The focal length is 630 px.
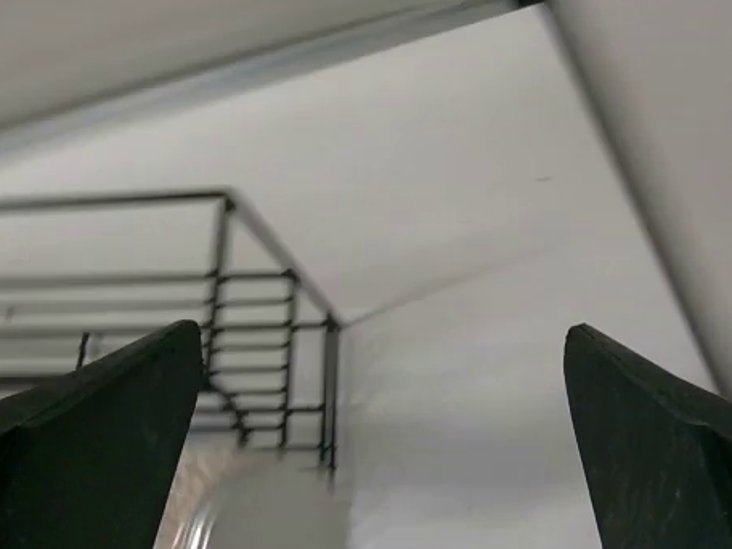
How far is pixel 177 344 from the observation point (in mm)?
139

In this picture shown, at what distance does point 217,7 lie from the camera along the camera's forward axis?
1.775 ft

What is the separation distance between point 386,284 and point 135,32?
307 millimetres

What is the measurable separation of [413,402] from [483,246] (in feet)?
0.443

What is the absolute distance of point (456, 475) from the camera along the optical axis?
17.73 inches

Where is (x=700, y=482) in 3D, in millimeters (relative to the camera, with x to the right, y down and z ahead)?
(43, 27, 78)

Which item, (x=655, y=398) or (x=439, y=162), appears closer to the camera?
(x=655, y=398)

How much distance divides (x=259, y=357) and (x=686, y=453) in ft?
1.444

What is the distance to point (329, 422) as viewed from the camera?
476 mm

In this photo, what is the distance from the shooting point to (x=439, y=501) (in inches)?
17.61

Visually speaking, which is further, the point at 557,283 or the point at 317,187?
the point at 317,187

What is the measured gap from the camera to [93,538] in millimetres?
104

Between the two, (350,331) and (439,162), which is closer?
(350,331)

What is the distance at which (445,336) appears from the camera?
0.484 meters

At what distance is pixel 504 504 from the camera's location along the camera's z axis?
439 mm

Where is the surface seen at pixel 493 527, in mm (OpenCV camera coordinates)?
(89, 175, 436)

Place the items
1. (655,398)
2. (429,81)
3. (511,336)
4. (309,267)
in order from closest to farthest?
(655,398) → (511,336) → (309,267) → (429,81)

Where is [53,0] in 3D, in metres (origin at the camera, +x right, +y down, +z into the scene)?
(-0.243, -0.214, 0.496)

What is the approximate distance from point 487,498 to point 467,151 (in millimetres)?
277

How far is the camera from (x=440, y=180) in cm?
52.6

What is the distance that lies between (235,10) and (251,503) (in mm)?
434

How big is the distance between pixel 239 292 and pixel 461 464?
0.221 meters

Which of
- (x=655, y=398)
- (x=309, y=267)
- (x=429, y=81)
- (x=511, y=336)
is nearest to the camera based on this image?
(x=655, y=398)
